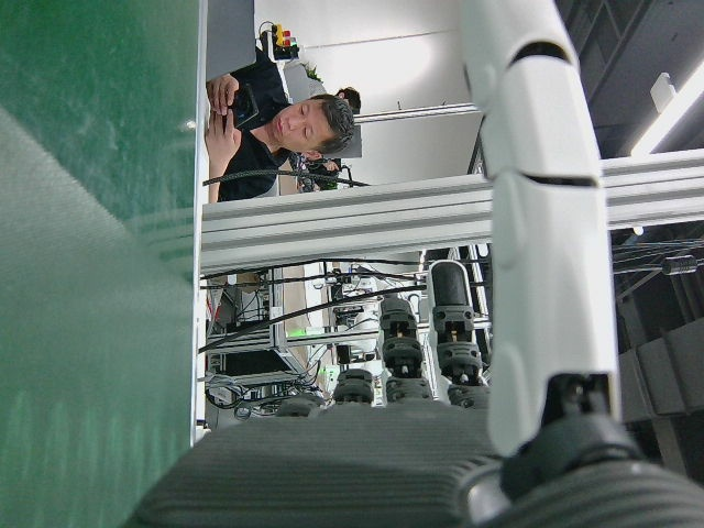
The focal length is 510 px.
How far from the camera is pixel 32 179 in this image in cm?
15.0

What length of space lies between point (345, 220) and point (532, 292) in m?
0.411

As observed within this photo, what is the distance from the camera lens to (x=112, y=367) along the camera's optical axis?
0.194m

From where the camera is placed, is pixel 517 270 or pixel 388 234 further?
pixel 388 234

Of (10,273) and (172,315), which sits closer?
(10,273)

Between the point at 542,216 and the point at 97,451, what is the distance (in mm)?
171

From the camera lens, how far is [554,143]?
0.236 ft

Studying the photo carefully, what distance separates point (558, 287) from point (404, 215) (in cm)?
41.0

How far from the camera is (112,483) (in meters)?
0.186

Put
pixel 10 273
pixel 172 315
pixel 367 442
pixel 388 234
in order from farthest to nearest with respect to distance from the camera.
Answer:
pixel 388 234
pixel 172 315
pixel 10 273
pixel 367 442

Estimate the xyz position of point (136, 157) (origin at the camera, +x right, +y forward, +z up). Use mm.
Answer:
(-101, 237, 51)

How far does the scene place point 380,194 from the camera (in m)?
0.484

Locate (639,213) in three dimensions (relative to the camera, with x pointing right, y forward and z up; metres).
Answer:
(0.262, 0.466, 0.049)

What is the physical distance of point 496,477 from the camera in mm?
76

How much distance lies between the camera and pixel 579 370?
0.065m

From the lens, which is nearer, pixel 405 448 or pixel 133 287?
pixel 405 448

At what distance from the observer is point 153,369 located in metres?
0.236

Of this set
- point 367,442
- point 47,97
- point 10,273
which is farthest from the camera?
point 47,97

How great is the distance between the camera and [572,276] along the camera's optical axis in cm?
6.7

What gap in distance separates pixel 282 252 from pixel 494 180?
1.333ft

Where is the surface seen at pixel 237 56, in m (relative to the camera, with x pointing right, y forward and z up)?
(-0.229, 1.005, 0.416)

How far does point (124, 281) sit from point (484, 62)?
0.177 meters

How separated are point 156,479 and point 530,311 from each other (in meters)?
0.218
